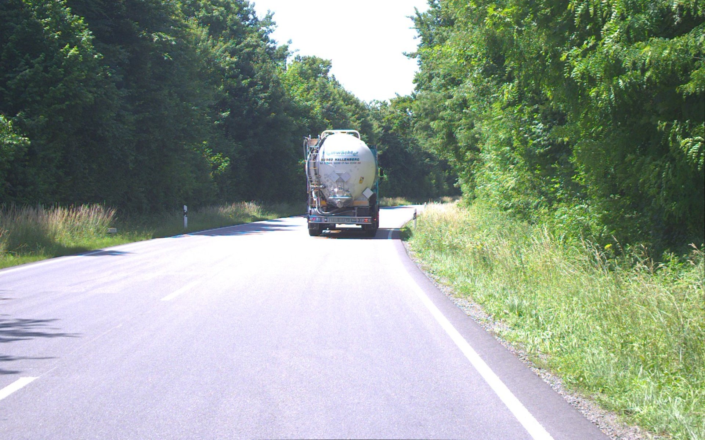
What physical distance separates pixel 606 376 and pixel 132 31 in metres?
48.8

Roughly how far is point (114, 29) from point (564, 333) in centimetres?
4212

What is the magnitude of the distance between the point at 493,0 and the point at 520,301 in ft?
26.7

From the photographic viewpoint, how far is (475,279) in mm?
22490

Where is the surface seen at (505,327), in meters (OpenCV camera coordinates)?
(1.92, 1.38, 15.54)

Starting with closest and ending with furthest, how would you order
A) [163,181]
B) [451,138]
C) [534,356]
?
1. [534,356]
2. [163,181]
3. [451,138]

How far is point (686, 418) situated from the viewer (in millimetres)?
8662

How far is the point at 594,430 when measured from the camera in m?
8.35

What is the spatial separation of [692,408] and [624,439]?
49.9 inches

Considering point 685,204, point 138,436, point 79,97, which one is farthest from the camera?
point 79,97

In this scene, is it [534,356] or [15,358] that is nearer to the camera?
[15,358]

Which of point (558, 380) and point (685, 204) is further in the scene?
point (685, 204)

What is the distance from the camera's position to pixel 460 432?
322 inches

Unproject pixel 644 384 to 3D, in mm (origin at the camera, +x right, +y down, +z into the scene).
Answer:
(2357, 1346, 10053)

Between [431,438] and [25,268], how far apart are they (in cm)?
1760

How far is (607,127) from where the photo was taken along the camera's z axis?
23957 millimetres

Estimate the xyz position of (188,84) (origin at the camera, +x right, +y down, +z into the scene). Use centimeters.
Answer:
(-819, -660, 6359)

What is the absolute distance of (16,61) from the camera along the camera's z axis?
142 feet

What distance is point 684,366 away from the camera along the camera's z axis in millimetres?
10695

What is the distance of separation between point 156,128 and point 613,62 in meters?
39.6

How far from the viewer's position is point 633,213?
2530 cm

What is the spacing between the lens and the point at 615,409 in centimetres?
941

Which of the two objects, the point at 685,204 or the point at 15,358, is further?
the point at 685,204
